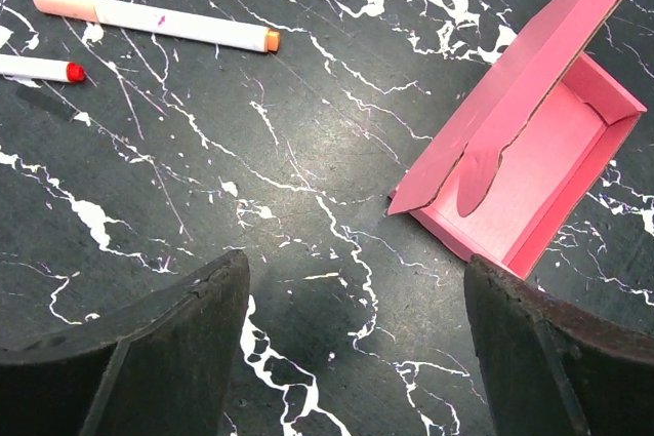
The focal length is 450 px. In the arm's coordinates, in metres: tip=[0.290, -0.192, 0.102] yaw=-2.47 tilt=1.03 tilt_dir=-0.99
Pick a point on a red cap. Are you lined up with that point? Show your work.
Red cap: at (75, 74)
Spot straight below the gripper: (332, 262)
Offset right in the picture ~ -0.131 m
Offset up in the picture ~ 0.093 m
Picture right, in the arm's axes = (cos(yaw), sin(yaw)) = (cos(-2.47), sin(-2.47)) = (-0.783, -0.622)
Picture up, in the arm's axes = (-sin(yaw), cos(yaw)) = (0.622, -0.783)
Move = offset right * picture right + offset up * picture up = -0.131 * (-0.783, -0.622) + 0.093 * (0.622, -0.783) = (0.160, 0.009) m
Goal = tip + move = (0.290, -0.192) + (0.160, 0.009) = (0.450, -0.183) m
Length of the move = sqrt(0.160**2 + 0.009**2) = 0.160 m
Lined up (within 0.02 m)? 0.160 >= 0.02, so no
